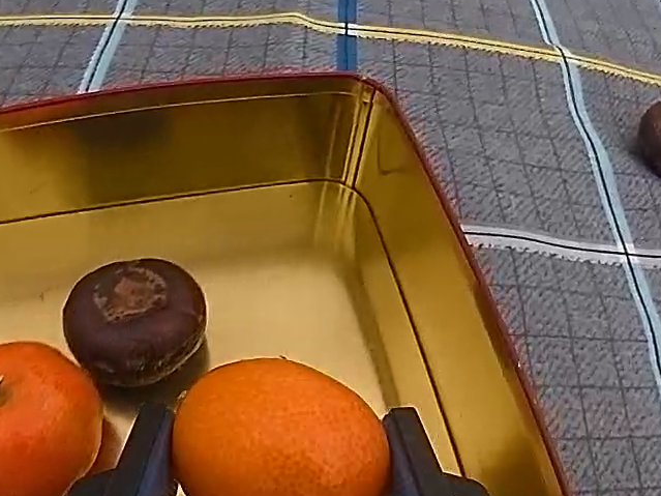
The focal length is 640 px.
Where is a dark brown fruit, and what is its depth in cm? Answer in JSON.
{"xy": [134, 320], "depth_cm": 15.7}
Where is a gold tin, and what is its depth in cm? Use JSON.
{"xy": [109, 147], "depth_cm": 18.1}
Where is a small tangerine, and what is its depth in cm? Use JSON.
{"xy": [21, 424], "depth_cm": 13.0}
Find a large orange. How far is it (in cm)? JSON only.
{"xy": [281, 455], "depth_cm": 9.6}
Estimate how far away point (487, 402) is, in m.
0.139
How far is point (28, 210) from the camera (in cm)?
19.4
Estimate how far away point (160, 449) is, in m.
0.102
